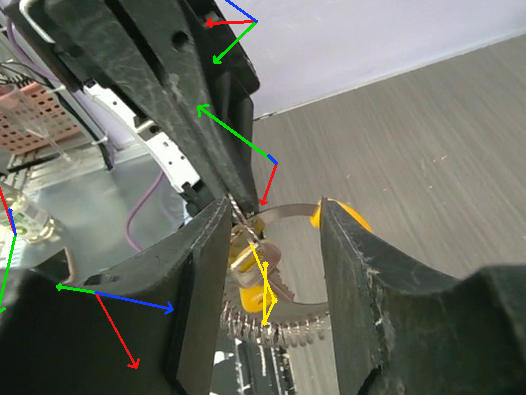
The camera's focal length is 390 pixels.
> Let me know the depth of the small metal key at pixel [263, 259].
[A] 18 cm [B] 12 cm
A
